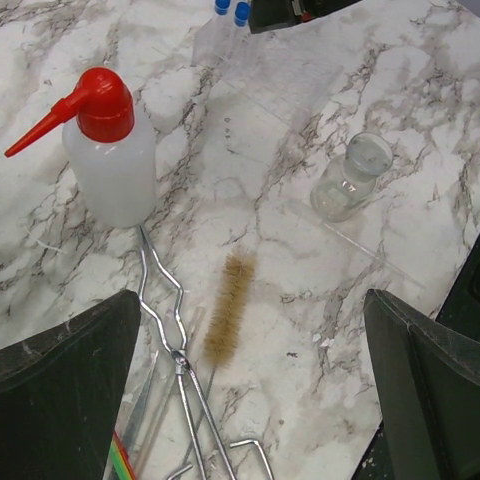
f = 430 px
### How far does the hand need to go straight ahead to be even with the white squeeze bottle? Give it in cm. Number only.
13.8

### In a straight line, how far is the red nozzle from the fingertips? Give it in cm. Number only.
16.0

### how much to nudge the hand left or right for the brown bristle brush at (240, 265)
Give it in cm. Number only. Count right as positive.
-2.1

### How far left or right should I steer the arm to line up with the white squeeze bottle? Give it in cm. Number only. Count right as positive.
-9.1

### Going 11 cm along the direction the fingers point: short of the brown bristle brush still?
yes

